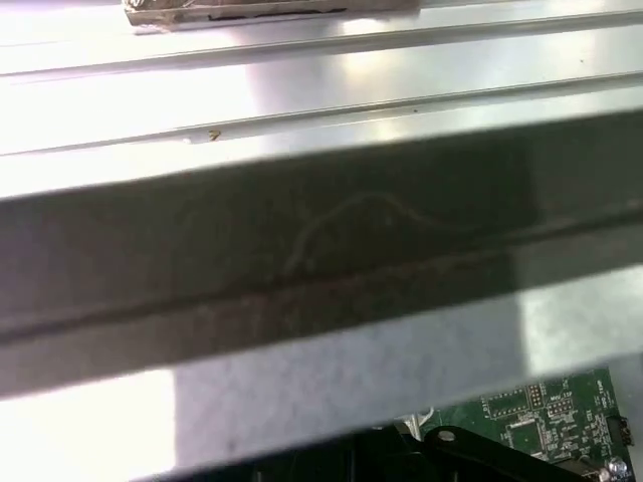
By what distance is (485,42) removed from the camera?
0.227 metres

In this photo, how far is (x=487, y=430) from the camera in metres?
0.183

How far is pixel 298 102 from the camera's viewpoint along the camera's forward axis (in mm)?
212

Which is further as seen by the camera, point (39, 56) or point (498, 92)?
point (498, 92)

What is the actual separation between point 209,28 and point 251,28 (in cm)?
2.2

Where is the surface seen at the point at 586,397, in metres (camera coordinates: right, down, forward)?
(0.129, 0.074, 0.191)

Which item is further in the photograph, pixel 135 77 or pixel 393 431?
pixel 135 77

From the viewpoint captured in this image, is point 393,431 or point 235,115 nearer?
point 393,431

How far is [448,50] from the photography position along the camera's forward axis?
224mm

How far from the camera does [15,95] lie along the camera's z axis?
18.9 cm

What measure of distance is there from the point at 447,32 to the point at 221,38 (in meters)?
0.127

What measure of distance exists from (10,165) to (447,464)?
9.03 inches

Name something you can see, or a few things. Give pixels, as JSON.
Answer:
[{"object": "case", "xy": [322, 281]}]

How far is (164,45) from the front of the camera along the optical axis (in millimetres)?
202

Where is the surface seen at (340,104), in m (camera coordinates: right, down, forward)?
(0.010, -0.077, 0.215)

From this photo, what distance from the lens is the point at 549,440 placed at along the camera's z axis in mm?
186

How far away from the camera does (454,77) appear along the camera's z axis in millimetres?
223
